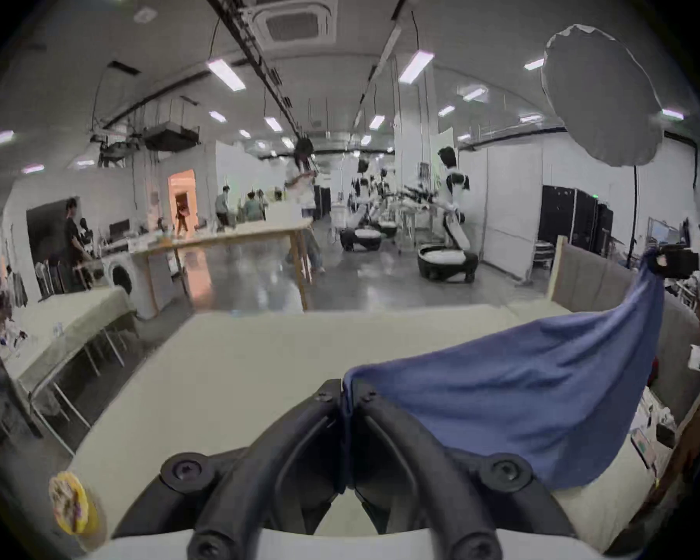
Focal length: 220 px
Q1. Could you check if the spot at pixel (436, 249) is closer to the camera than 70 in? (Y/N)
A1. N

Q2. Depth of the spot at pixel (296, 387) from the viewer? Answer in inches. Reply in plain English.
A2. That's 22.4 in.

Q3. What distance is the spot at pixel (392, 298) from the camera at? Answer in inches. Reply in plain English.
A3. The camera is 83.5 in from the spot at pixel (392, 298).

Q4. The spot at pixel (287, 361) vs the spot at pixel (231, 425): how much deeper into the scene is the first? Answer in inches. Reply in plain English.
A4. It's 9.8 in deeper.

